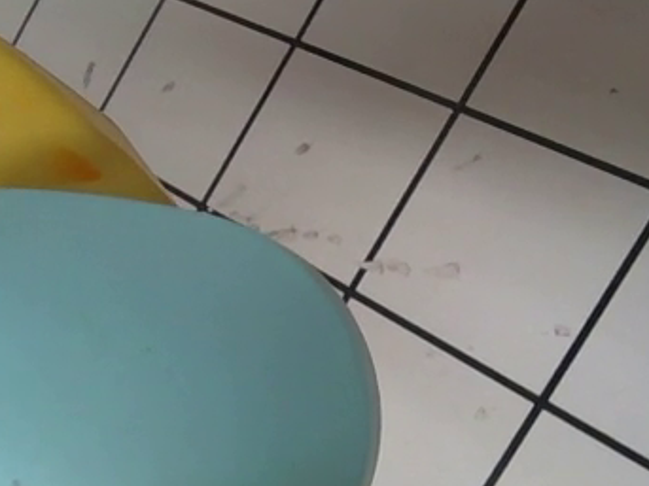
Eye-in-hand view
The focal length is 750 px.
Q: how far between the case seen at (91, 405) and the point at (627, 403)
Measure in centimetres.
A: 28.3 centimetres
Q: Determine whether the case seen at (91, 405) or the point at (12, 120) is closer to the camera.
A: The case seen at (91, 405), it seems.
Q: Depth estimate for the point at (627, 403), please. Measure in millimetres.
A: That's 304 millimetres.
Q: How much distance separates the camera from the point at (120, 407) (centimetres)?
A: 6.3 centimetres, roughly.
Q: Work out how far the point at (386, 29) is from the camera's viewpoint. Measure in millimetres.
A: Estimated at 391 millimetres.
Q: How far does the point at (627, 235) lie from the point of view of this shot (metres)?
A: It's 0.323 metres away.
